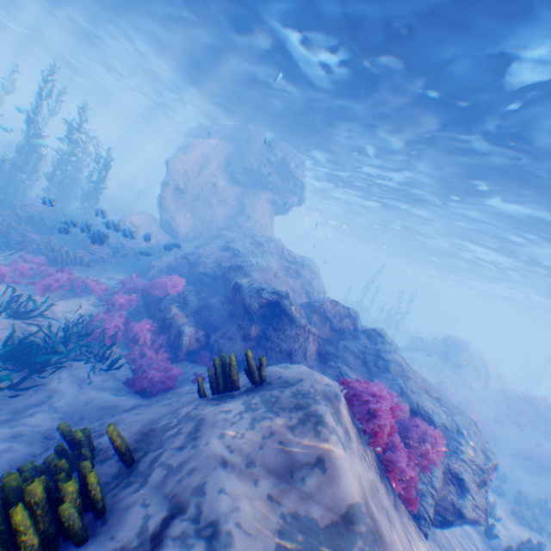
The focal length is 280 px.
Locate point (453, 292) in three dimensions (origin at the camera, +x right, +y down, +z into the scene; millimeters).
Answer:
(39525, 3732, 61250)

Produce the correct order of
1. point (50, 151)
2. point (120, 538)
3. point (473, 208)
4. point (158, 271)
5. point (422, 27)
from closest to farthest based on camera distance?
point (120, 538)
point (422, 27)
point (158, 271)
point (473, 208)
point (50, 151)

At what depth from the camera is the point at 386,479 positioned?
5.57 metres

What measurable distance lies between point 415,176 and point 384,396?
16346 millimetres

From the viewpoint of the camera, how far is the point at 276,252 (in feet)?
54.3

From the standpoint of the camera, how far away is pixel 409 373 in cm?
870

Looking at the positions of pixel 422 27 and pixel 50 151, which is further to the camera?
pixel 50 151

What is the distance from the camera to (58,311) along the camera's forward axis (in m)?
9.16

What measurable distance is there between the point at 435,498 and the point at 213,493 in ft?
19.0

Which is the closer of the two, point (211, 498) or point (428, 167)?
point (211, 498)

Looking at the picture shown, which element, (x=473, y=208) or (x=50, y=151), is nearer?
(x=473, y=208)

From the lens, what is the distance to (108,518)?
2.86 m

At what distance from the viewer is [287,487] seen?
3.01 meters

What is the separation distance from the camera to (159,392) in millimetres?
7203

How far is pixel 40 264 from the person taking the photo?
11.0 metres

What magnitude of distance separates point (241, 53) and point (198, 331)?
43.2 ft

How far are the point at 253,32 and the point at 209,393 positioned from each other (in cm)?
1384

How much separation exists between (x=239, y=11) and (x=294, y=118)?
6837 millimetres

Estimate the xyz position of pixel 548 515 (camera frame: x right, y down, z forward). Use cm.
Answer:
(1211, 1062, 1220)

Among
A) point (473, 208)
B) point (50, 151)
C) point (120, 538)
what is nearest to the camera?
point (120, 538)

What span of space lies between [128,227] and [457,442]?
537 inches

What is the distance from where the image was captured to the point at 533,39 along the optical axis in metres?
7.07

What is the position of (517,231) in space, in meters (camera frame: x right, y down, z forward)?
(15.77, -2.88, 17.92)
